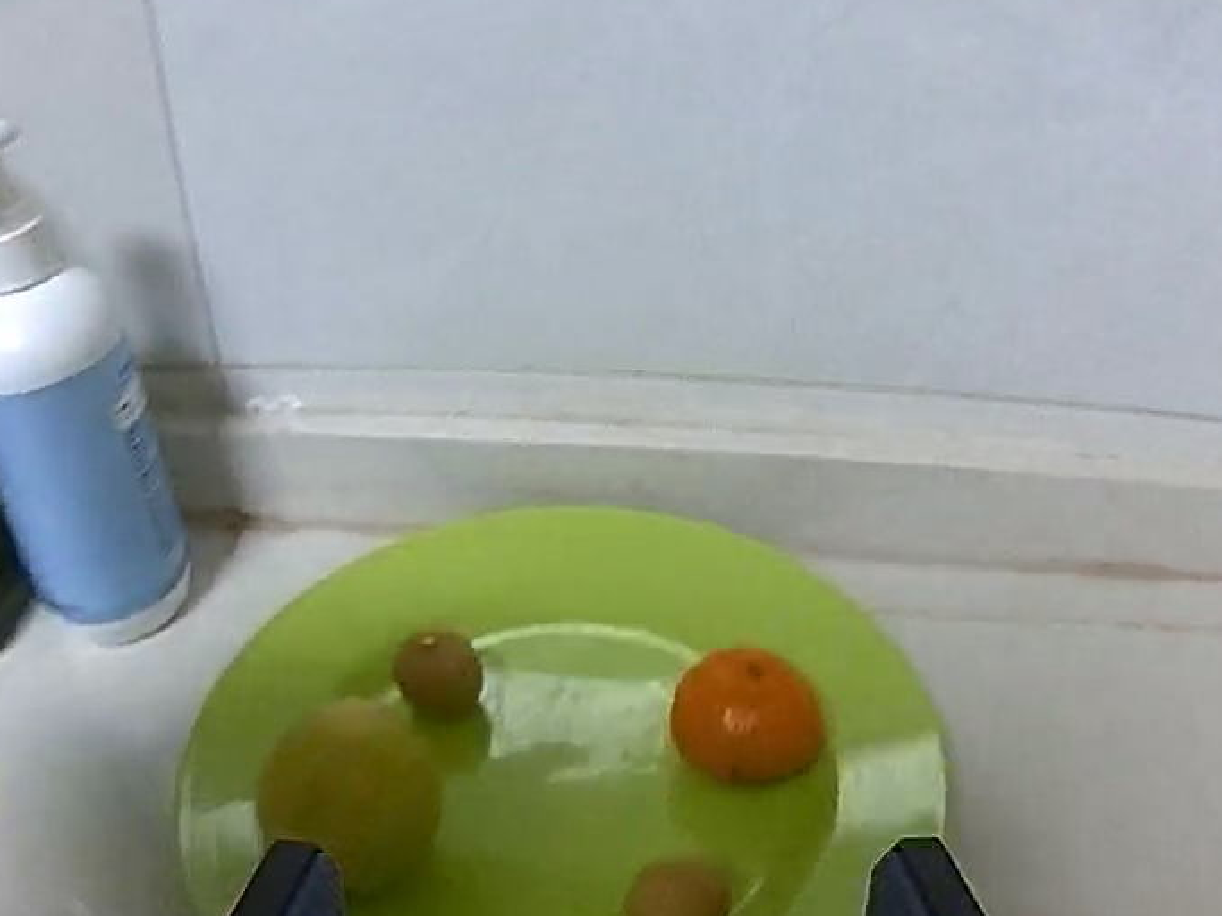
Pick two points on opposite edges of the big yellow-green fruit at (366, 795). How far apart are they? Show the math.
Actual size: about 4.7 cm
Opposite edges: (277, 741), (433, 836)
Size in pixels = sqrt((433 - 277)^2 + (836 - 741)^2) = 183 px
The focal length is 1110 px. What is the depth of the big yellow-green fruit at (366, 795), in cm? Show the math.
Depth = focal length * actual size / size in pixels = 1110 * 4.7 / 183 = 28.5 cm
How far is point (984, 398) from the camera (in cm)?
36.9
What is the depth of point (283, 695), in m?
0.33
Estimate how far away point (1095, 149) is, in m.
0.31
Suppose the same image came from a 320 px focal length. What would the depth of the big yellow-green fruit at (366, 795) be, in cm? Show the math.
Depth = focal length * actual size / size in pixels = 320 * 4.7 / 183 = 8.2 cm
